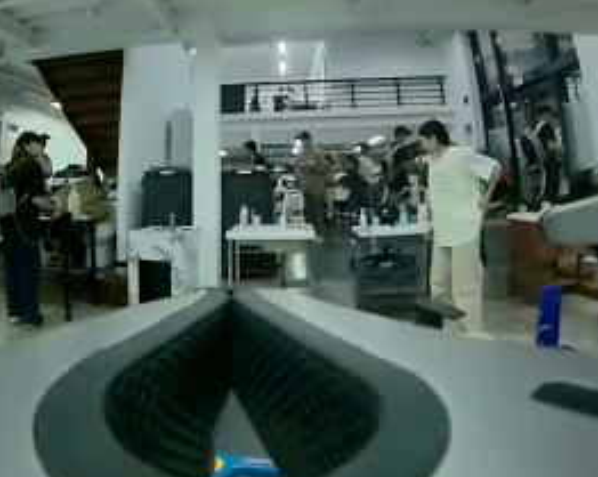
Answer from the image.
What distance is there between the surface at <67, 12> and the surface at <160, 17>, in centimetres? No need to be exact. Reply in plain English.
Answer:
The actual distance between the surface at <67, 12> and the surface at <160, 17> is close to 105cm.
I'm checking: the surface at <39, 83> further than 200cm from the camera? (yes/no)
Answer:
Yes.
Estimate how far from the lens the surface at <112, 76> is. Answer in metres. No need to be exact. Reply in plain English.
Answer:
The distance from the camera to the surface at <112, 76> is 3.37m.
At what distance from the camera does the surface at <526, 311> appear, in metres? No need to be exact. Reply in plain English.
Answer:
The surface at <526, 311> lies at roughly 3.13m from the camera.
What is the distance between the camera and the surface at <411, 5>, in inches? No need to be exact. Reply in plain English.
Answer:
The surface at <411, 5> is at a depth of 113in.
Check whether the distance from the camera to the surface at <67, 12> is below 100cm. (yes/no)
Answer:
No.
